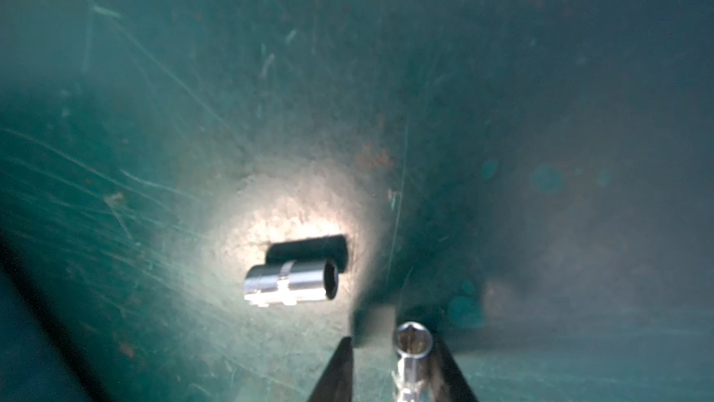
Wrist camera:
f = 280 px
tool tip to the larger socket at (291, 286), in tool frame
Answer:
left: 27 mm / up: 34 mm / back: 2 mm
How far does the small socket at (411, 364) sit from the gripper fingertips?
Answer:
15 mm
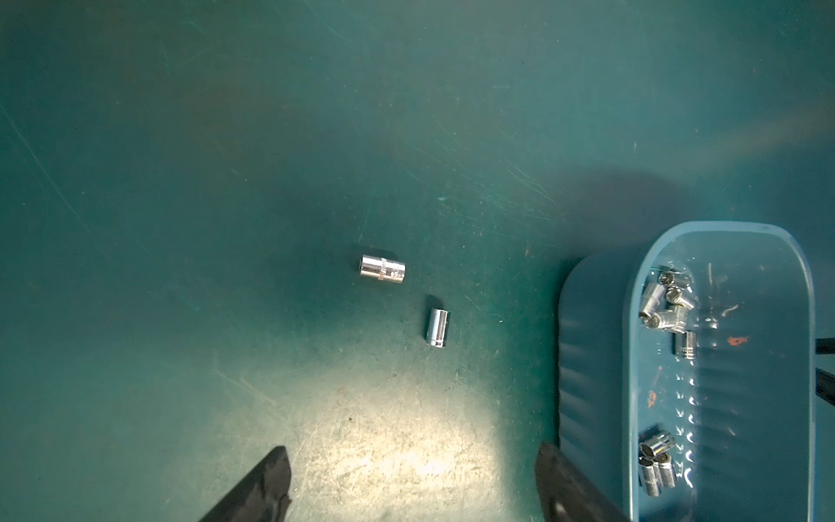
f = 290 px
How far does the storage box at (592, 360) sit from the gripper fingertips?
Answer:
125 mm
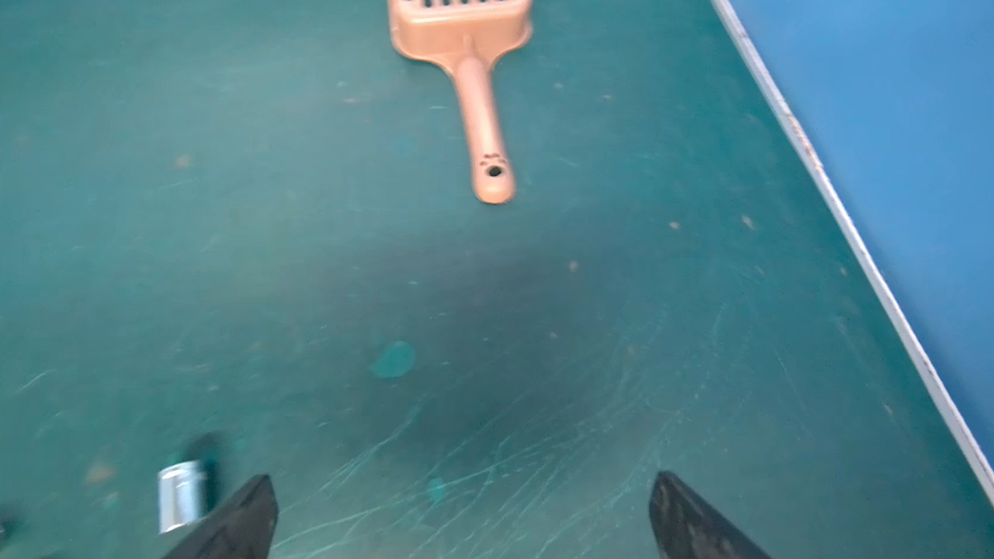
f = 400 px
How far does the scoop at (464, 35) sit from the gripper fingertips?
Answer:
241 mm
